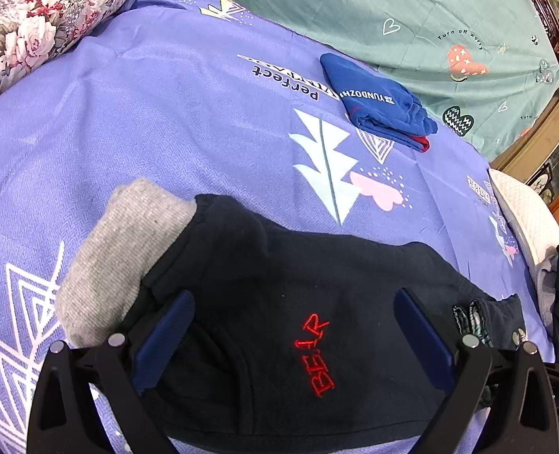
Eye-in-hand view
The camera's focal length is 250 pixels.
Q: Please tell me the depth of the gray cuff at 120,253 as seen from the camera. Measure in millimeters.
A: Somewhere near 87 millimeters.
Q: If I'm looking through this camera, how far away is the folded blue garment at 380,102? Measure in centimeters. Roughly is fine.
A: The folded blue garment at 380,102 sits about 35 centimeters away.
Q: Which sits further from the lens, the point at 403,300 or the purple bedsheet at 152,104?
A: The purple bedsheet at 152,104 is further.
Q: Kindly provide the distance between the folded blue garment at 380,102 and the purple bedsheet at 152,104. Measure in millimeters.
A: I'd say 339 millimeters.
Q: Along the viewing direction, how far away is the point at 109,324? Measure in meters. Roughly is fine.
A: Approximately 0.08 meters.
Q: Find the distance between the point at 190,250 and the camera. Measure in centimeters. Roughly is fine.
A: Close to 10 centimeters.
